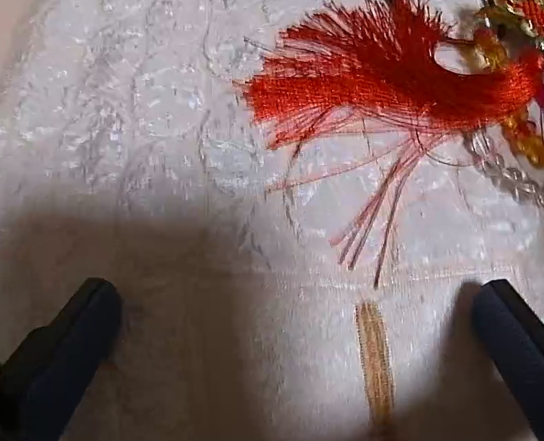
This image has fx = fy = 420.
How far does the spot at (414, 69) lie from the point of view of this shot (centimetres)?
14.6 centimetres from the camera.
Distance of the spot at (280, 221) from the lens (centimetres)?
That's 12.5 centimetres.
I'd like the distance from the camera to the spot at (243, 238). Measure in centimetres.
It's about 12.3 centimetres away.
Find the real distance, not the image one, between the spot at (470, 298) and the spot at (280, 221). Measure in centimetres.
About 6.1 centimetres.
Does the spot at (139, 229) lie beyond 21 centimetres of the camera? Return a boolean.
false
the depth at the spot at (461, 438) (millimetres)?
The camera is 95 millimetres from the spot at (461, 438).
